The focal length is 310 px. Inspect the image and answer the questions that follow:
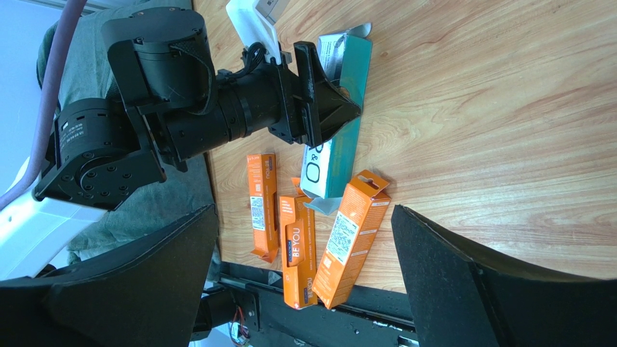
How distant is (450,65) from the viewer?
0.283m

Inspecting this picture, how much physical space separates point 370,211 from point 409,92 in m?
0.129

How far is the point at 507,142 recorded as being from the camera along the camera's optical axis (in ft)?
0.821

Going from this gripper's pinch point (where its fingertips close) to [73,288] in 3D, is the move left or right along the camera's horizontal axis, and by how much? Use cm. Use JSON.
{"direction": "left", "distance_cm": 4.3}

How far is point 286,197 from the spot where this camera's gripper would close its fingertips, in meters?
0.293

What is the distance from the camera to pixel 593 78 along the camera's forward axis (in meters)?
0.209

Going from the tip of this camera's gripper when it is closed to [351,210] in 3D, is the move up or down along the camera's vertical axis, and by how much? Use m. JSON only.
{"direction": "down", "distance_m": 0.025}

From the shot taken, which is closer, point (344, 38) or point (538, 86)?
point (538, 86)

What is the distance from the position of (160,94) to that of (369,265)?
0.944 feet

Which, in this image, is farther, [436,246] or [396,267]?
[396,267]

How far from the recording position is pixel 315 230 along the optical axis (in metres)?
0.445

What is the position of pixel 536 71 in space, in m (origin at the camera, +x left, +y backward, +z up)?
(-0.176, -0.233, 0.076)

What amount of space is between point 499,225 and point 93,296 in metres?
0.285

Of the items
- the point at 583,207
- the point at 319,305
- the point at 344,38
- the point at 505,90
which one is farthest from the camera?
the point at 319,305

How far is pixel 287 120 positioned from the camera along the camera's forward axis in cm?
30.1

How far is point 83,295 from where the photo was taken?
0.200 ft

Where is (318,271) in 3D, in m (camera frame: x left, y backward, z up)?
(-0.018, -0.392, -0.125)

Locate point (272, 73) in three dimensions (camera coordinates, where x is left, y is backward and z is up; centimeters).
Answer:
(3.0, -28.3, 9.0)

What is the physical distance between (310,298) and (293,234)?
0.092 m

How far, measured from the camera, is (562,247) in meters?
0.226

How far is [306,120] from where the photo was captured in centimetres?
30.4

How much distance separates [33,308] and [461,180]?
297mm

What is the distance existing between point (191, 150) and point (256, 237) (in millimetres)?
282

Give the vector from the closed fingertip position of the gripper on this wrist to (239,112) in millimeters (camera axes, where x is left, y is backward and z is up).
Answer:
(57, -125, 70)

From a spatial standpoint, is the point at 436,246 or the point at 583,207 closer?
the point at 436,246

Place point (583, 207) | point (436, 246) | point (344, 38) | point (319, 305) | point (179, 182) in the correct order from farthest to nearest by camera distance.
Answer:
point (179, 182), point (319, 305), point (344, 38), point (583, 207), point (436, 246)

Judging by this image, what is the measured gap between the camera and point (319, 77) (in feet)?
0.959
